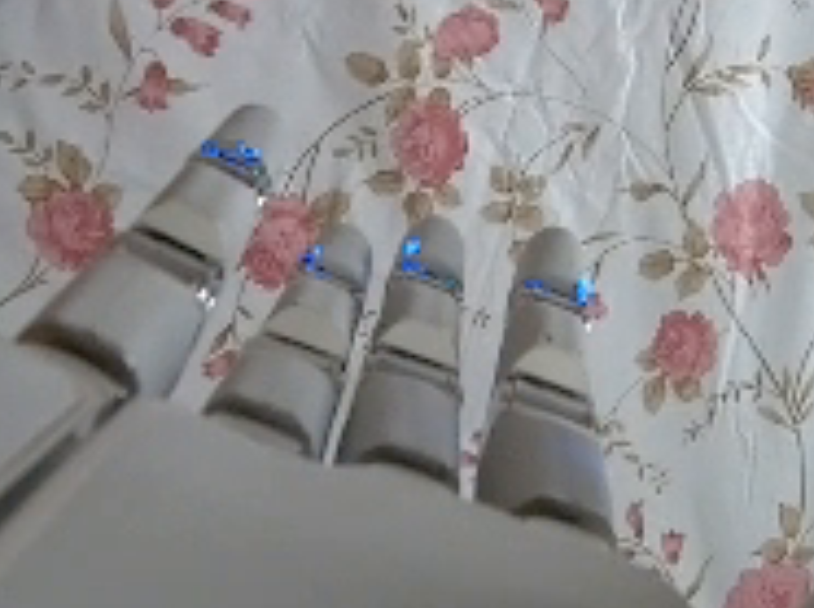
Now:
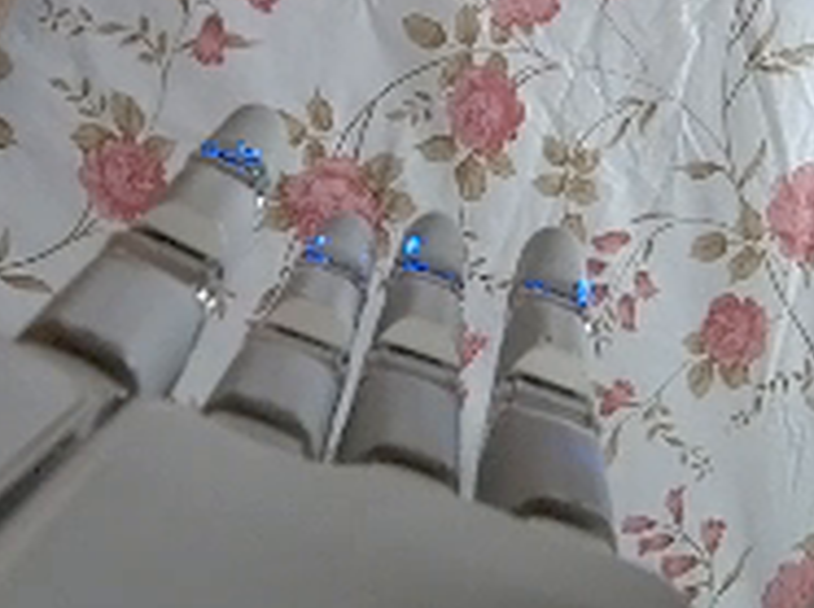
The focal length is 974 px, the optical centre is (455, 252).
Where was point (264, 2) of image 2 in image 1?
[206, 46]
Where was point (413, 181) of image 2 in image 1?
[362, 215]
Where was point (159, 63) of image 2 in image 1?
[103, 111]
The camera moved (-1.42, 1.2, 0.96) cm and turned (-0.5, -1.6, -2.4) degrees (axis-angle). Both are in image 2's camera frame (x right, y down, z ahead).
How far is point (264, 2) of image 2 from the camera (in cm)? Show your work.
Match in image 1: (206, 46)
Lens distortion: small, but non-square pixels can throw off triangulation
Depth ≈ 56.5 cm
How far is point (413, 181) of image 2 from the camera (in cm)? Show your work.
Match in image 1: (362, 215)
Lens distortion: small
With the camera's turn undone = (362, 215) rotated by (0.5, 1.6, 2.4) degrees = (391, 203)
Shift in x = 391 - 413 = -22 px
Pixels from centre = 391 - 455 = -64 px
Depth = (focal length * move right - pixels from centre * move ahead) / shift = (974 * (-1.42) - (-64) * 0.96) / (-22) = (-1383.08 - (-61.44)) / (-22) = -1321.64 / (-22) = 60.1 cm
